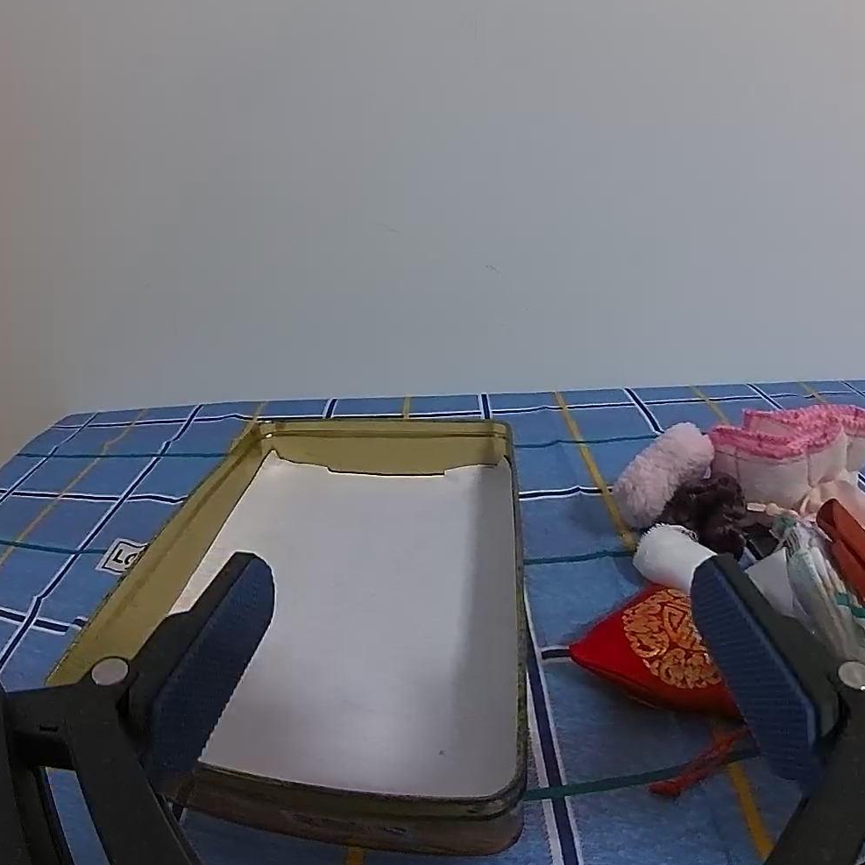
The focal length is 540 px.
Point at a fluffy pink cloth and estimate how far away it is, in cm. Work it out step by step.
Position in the image: (681, 453)
Endpoints: (620, 512), (704, 434)
Size in pixels = √((704 - 620)² + (512 - 434)²) = 115 px
Physical size ≈ 7.0 cm
Depth = focal length × physical size / size in pixels = 540 × 7.0 / 115 = 32.9 cm
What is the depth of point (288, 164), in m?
0.472
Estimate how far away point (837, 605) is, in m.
0.177
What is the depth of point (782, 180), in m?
0.500
